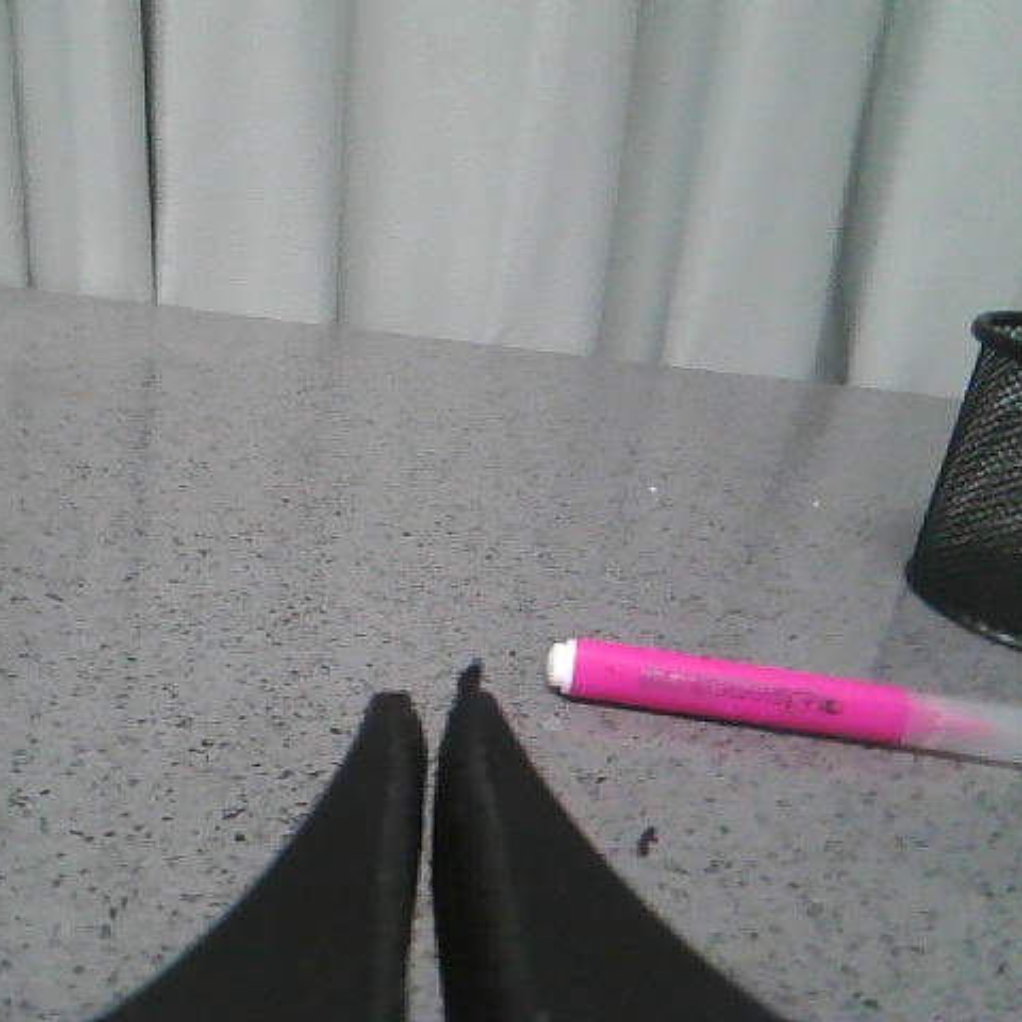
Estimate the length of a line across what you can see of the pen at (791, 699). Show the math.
True span: about 1.5 cm
Opposite edges: (787, 728), (796, 671)
Span in the image = sqrt((796 - 787)^2 + (728 - 671)^2) = 58 px
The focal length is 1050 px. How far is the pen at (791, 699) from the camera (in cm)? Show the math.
Depth = focal length * true span / span in the image = 1050 * 1.5 / 58 = 27.2 cm
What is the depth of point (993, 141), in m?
0.577
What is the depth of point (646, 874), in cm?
23.3
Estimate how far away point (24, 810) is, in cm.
22.8
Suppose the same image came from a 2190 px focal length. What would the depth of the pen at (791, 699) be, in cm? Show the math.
Depth = focal length * true span / span in the image = 2190 * 1.5 / 58 = 56.6 cm
